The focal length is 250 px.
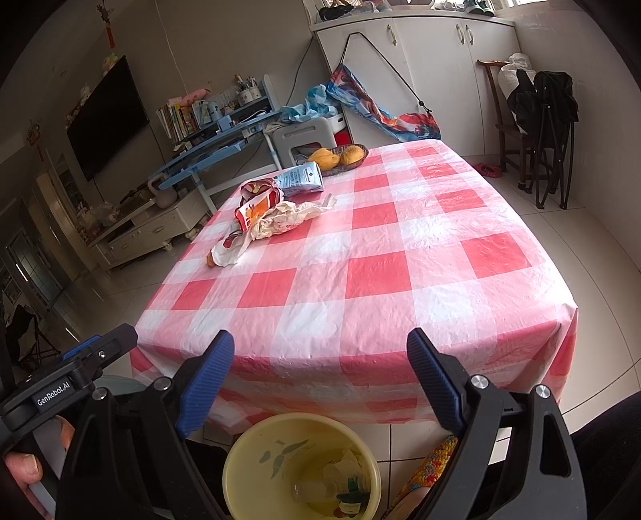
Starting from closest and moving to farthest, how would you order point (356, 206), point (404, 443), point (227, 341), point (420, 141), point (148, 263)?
point (227, 341), point (356, 206), point (404, 443), point (420, 141), point (148, 263)

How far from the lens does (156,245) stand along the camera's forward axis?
1.59 meters

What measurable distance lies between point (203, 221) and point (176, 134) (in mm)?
671

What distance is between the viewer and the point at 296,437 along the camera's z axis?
0.34m

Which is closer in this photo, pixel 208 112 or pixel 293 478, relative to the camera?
pixel 293 478

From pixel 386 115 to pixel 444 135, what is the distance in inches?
13.92

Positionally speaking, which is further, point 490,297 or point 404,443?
point 404,443

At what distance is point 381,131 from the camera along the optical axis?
110.7 cm

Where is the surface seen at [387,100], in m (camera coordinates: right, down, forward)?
(0.336, -0.843, 0.992)

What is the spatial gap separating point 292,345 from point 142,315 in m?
0.25

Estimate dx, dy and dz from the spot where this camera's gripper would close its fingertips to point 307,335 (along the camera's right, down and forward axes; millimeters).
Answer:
(-11, 15, 54)

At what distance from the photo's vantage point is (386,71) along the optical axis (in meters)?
0.89

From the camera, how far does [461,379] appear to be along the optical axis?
0.07 meters

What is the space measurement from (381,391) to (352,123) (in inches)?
49.52

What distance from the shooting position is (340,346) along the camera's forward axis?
167mm

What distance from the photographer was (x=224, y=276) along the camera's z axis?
0.29 metres

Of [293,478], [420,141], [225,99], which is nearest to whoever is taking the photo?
[293,478]

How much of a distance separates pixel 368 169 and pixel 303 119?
0.87m

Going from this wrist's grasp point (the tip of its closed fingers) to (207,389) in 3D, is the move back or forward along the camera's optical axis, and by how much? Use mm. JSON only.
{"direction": "back", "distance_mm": 50}

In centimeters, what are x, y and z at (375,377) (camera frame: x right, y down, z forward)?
(4.2, 8.2, 17.0)

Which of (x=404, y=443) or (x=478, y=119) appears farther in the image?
(x=478, y=119)

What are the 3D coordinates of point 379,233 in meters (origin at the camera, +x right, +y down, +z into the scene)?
(0.063, -0.037, 0.257)

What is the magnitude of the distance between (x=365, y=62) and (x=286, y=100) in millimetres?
562

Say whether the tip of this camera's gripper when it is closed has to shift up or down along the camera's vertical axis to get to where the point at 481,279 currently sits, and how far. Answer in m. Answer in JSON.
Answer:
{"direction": "up", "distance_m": 0.028}

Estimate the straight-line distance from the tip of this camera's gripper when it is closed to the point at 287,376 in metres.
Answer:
0.08

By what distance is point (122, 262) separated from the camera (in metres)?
1.79

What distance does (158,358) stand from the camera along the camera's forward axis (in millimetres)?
248
